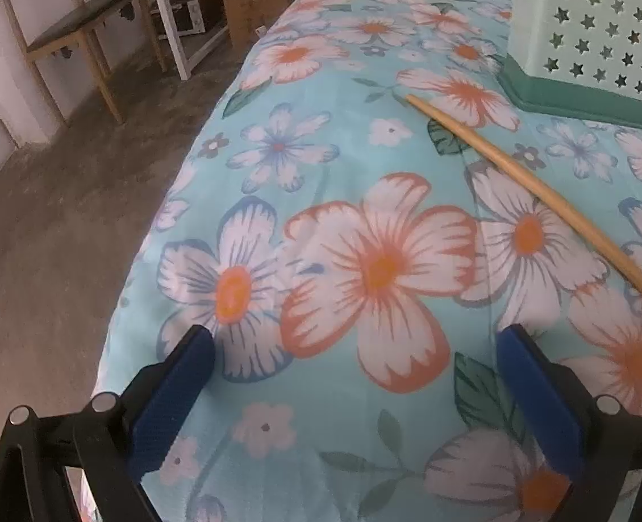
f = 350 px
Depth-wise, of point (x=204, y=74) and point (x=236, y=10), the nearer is point (x=236, y=10).
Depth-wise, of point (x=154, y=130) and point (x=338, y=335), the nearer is point (x=338, y=335).
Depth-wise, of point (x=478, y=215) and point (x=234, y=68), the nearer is point (x=478, y=215).
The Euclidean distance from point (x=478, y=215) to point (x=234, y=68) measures 125.8 centimeters.
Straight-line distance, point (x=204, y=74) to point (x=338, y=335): 130.7 centimeters.
